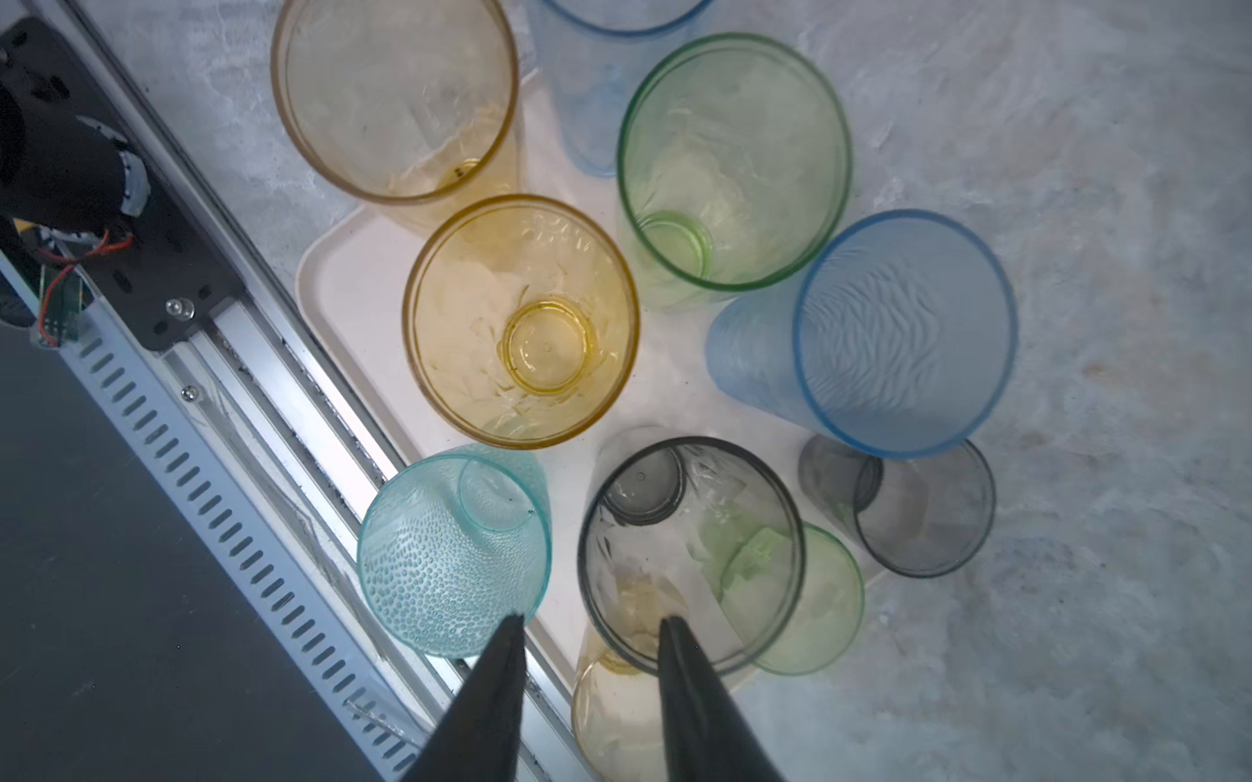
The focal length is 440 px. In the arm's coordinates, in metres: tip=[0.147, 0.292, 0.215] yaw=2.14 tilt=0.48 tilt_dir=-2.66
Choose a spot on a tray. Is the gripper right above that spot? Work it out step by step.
Tray: at (354, 267)
Spot straight below the gripper: (593, 546)
Error right in the picture ~ -0.155 m
Error up in the picture ~ 0.127 m
Picture right, in the arm's axes = (cos(yaw), sin(yaw)) = (cos(2.14), sin(2.14)) = (-0.539, 0.842)
Picture up, in the arm's axes = (-sin(yaw), cos(yaw)) = (-0.842, -0.539)
Move = error right * picture right + error up * picture up = -0.155 * (-0.539, 0.842) + 0.127 * (-0.842, -0.539) = (-0.023, -0.199) m
New position = tip + move = (0.147, 0.292) + (-0.023, -0.199) = (0.124, 0.093) m
Distance to move = sqrt((-0.023)**2 + (-0.199)**2) = 0.200 m
Lined up (within 0.02 m)? 0.200 >= 0.02, so no
